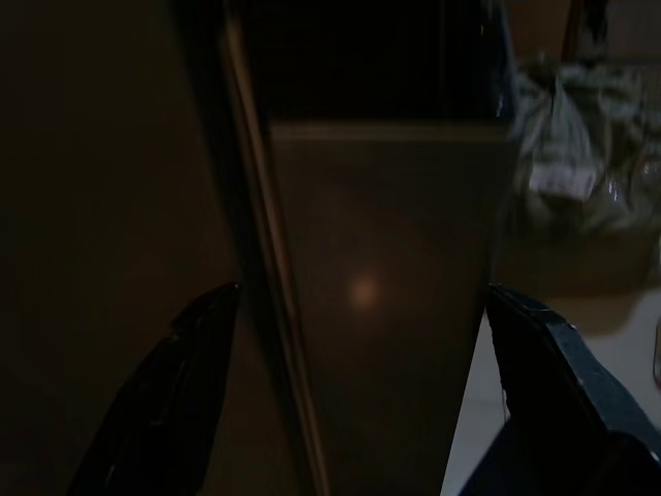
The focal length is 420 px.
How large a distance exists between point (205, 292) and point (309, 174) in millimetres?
44

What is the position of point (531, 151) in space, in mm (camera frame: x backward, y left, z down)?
(-982, -471, -228)

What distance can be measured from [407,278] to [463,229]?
0.02 meters

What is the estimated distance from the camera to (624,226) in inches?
36.88

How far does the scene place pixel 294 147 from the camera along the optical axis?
80 mm

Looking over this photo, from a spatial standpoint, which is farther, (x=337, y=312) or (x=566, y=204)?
(x=566, y=204)

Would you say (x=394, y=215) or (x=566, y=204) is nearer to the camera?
(x=394, y=215)

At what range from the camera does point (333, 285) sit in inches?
4.01

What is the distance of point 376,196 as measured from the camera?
0.09 metres

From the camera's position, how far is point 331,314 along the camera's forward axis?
0.354 ft

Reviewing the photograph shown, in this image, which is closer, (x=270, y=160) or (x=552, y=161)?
(x=270, y=160)

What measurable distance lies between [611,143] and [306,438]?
3.549 ft

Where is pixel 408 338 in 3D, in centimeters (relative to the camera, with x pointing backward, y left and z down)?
(-11.0, -2.0, 2.4)

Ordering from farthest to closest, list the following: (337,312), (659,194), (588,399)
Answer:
(659,194) > (337,312) > (588,399)

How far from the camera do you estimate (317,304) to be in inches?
4.16

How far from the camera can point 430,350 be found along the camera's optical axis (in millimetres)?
112

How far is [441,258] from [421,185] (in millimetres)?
19

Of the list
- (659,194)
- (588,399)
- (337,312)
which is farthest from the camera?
(659,194)

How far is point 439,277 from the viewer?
9.6cm

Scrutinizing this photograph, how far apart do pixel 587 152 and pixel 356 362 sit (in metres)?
1.05

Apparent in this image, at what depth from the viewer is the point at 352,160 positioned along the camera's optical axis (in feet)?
0.27

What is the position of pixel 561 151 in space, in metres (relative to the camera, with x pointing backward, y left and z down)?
(-0.967, -0.535, -0.225)
